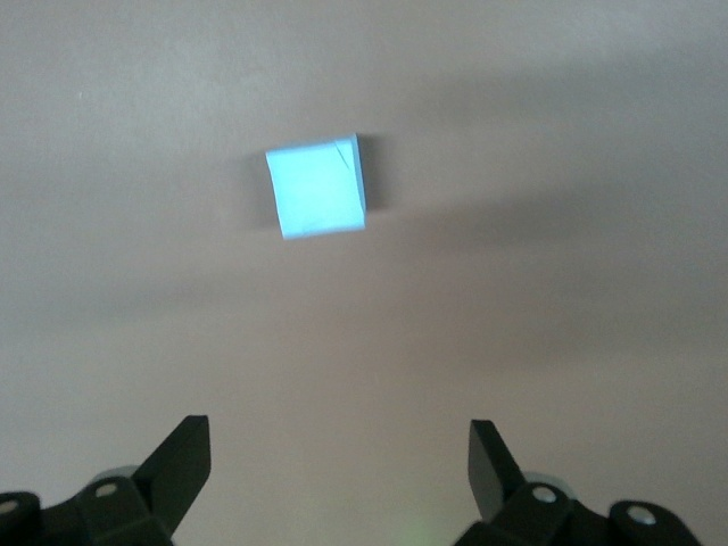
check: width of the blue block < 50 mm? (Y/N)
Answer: N
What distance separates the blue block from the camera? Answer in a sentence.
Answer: In this image, the depth of the blue block is roughly 306 mm.
